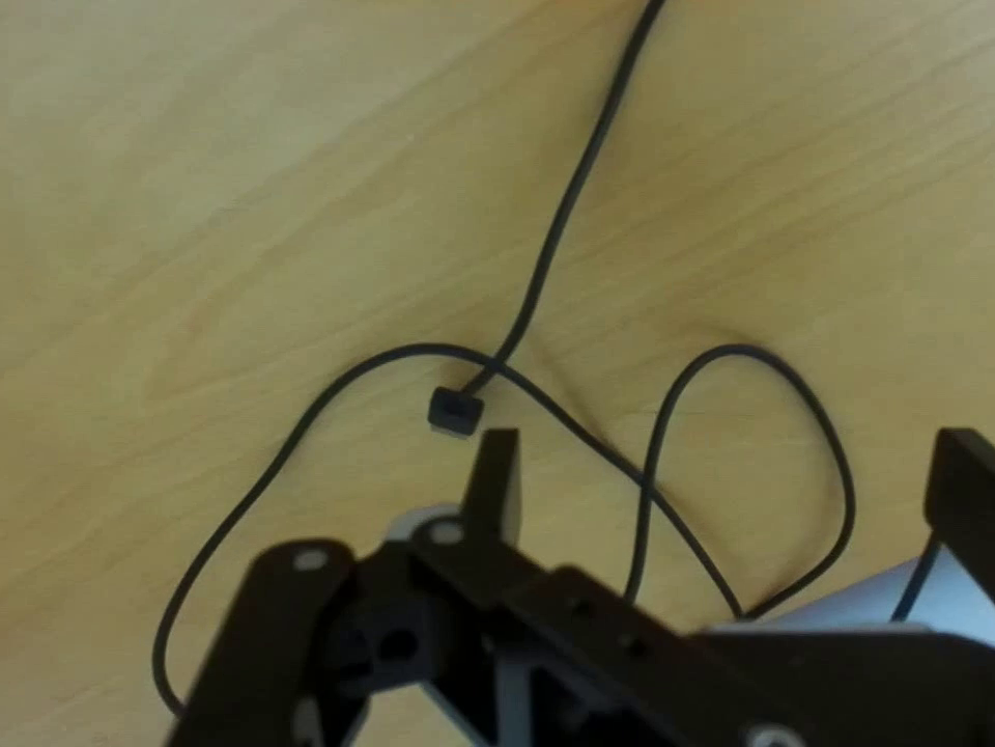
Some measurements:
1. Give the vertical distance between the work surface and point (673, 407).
0 mm
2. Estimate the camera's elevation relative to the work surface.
209 mm
